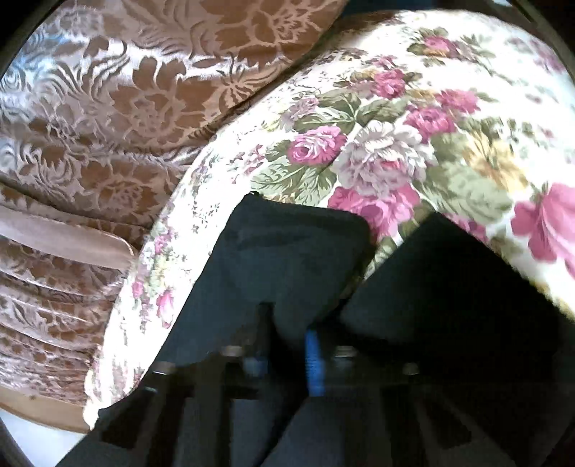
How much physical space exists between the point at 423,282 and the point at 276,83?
1.142ft

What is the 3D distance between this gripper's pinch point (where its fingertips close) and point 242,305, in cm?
3.9

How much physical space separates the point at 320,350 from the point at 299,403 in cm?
5.0

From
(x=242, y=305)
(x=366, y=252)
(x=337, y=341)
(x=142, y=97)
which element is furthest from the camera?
(x=142, y=97)

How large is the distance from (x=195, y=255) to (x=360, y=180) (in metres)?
0.186

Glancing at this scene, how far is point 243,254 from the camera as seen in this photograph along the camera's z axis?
6.59 inches

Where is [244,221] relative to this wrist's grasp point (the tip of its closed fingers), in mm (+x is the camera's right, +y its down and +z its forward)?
(-35, -60, 50)

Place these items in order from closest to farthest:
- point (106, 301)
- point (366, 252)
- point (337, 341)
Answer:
point (337, 341) → point (366, 252) → point (106, 301)

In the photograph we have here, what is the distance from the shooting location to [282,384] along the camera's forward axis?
0.355ft

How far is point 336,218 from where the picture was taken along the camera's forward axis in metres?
0.131

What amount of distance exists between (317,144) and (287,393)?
0.187 meters

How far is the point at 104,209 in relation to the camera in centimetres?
32.0

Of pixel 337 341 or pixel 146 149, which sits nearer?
pixel 337 341

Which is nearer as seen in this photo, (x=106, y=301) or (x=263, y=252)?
(x=263, y=252)

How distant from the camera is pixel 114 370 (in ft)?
1.026

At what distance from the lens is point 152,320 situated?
25.4cm

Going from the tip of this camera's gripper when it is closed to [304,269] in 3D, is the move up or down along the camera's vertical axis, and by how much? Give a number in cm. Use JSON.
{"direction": "up", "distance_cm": 2.5}

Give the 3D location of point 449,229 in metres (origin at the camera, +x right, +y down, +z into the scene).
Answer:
(0.085, -0.011, 0.091)

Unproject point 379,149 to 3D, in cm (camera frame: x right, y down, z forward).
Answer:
(6.8, -7.3, 13.8)

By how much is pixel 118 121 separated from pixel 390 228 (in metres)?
0.408

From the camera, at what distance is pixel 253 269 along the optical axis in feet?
0.515

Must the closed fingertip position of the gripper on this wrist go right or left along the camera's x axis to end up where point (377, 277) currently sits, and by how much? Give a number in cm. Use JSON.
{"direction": "right", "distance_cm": 4.6}

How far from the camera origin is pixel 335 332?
0.322 feet

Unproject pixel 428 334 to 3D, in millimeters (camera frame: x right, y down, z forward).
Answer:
(69, 41, 85)

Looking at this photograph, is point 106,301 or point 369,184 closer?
point 369,184

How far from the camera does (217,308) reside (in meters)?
0.167

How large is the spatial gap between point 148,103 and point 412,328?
399mm
